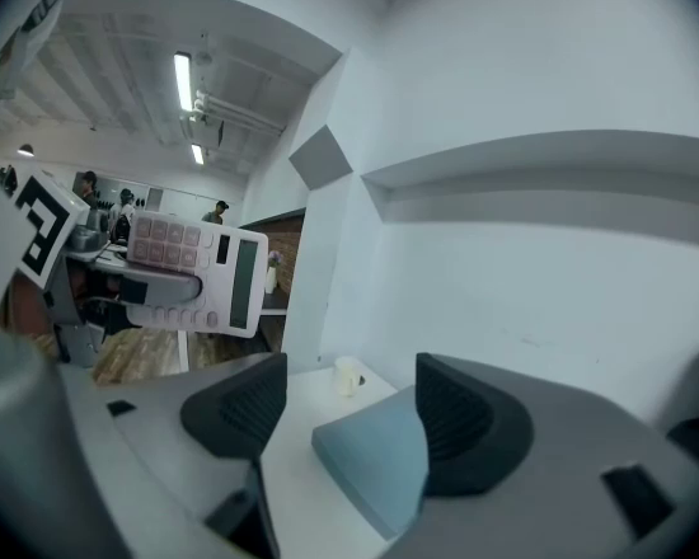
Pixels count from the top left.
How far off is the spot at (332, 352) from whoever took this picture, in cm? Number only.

76.5

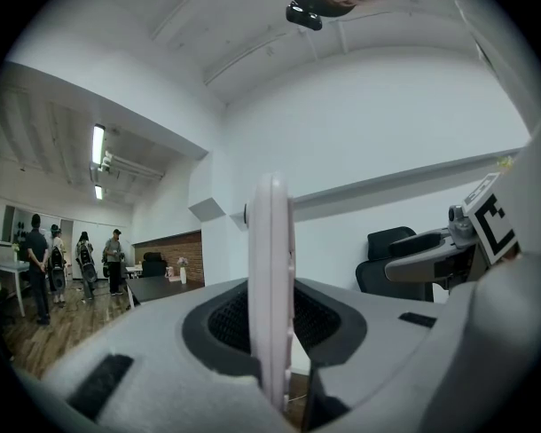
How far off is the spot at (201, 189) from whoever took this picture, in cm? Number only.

117.2

